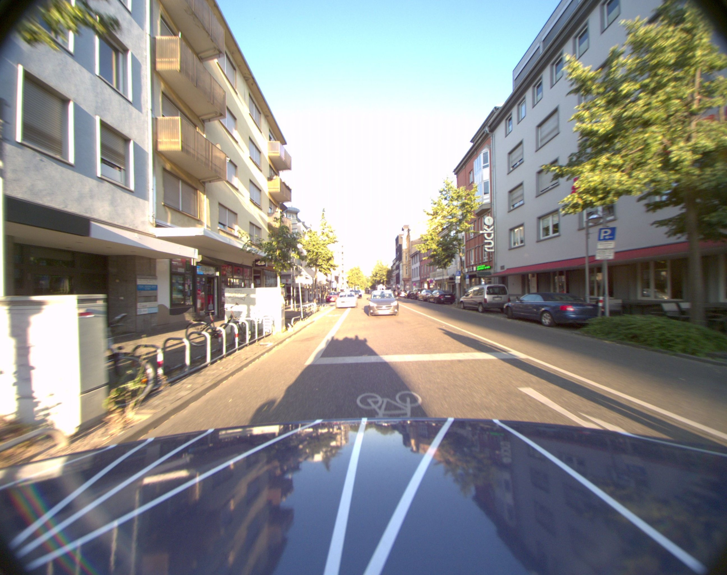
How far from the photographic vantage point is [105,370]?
3.30 meters

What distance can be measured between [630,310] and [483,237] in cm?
1506

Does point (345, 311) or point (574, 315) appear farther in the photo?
point (345, 311)

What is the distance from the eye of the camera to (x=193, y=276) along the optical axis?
11.9 metres

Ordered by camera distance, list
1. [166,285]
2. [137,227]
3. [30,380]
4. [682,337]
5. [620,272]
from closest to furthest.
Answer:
[30,380] → [682,337] → [137,227] → [166,285] → [620,272]

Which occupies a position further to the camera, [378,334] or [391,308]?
[391,308]

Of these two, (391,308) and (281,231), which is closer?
(281,231)

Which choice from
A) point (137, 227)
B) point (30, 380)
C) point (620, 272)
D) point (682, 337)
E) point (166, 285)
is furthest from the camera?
point (620, 272)

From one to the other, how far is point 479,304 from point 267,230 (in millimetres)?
17303

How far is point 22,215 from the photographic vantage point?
4.63 m

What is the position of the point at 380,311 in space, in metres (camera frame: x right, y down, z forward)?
(0.88, 1.20, 14.39)

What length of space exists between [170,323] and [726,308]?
19865 mm

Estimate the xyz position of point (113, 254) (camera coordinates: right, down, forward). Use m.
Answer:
(-7.54, -1.06, 7.67)

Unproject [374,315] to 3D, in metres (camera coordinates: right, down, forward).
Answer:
(0.53, 1.43, 14.36)

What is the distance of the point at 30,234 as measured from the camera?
191 inches

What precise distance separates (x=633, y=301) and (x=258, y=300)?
15781 millimetres

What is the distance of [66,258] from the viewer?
8.45 meters

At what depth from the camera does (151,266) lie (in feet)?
31.4

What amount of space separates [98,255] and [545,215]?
22033mm

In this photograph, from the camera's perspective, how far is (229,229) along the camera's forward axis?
51.5ft

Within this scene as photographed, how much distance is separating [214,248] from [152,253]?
183 inches

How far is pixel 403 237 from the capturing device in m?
67.9

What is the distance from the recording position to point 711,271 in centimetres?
867
